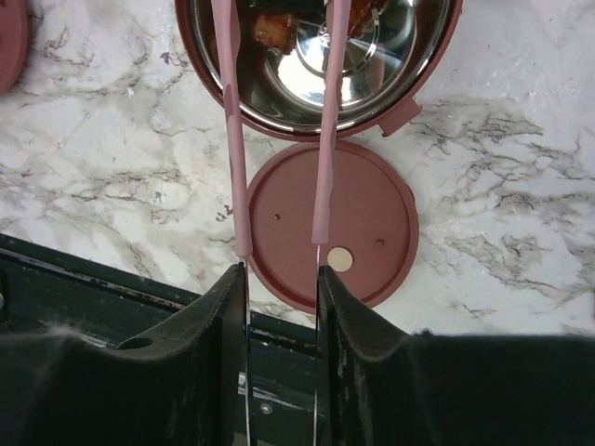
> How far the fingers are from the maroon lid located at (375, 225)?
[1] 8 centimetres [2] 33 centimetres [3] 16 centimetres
3
